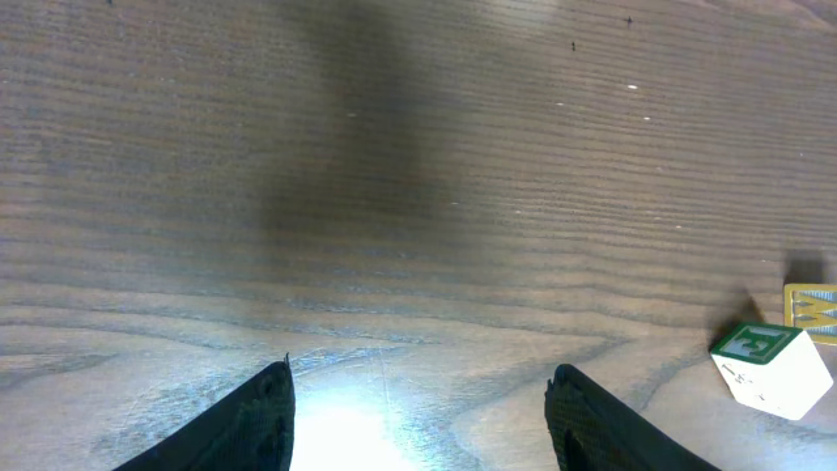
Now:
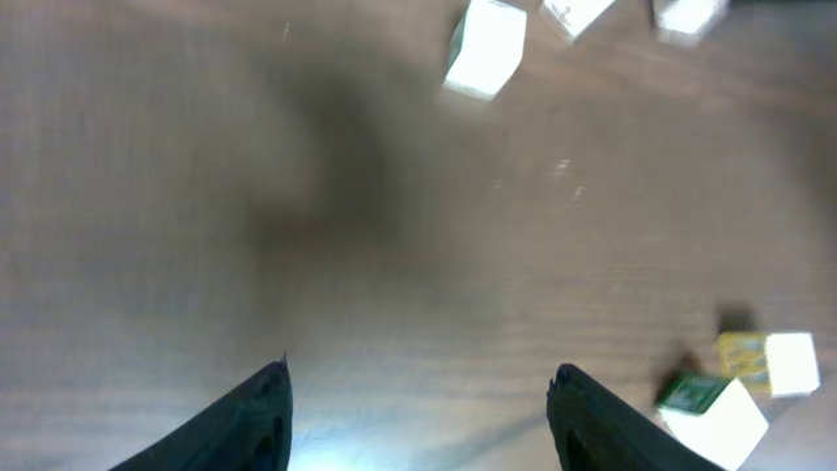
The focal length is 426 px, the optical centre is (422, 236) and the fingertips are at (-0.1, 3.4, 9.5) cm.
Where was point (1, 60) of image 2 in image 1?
out of view
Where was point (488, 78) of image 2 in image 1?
out of view
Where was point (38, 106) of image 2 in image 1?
out of view
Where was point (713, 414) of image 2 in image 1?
[776, 364]
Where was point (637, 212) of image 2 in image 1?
[710, 143]
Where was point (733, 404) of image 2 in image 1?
[797, 357]
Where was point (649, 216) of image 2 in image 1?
[723, 149]
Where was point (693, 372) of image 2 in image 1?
[755, 321]
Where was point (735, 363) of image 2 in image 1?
[802, 314]
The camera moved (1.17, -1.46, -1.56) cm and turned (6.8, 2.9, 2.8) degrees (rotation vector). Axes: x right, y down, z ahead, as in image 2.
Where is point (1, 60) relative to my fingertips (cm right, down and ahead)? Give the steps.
Same point in image 1: out of view, so can't triangulate
Estimated depth ≈ 17.4 cm
Right of the camera ≈ -17.3 cm
Down from the camera ≈ -7.3 cm
Offset = (right, down, depth) − fingertips = (-17.3, -7.3, 17.4) − (-0.1, 3.4, 9.5) = (-17.2, -10.7, 7.9) cm
Is that point where the fingertips would close? no
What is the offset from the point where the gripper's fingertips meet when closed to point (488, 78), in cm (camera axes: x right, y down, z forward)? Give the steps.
Same point in image 1: out of view, so can't triangulate
Estimated depth ≈ 22.5 cm
Right of the camera = (x − centre x) × depth ÷ focal length = (488 − 422) × 22.5 ÷ 426 = 3.5 cm
Down from the camera = (y − centre y) × depth ÷ focal length = (78 − 236) × 22.5 ÷ 426 = -8.3 cm
Offset = (right, down, depth) − fingertips = (3.5, -8.3, 22.5) − (-0.1, 3.4, 9.5) = (3.6, -11.7, 13.0) cm
Is that point where the fingertips would close? no
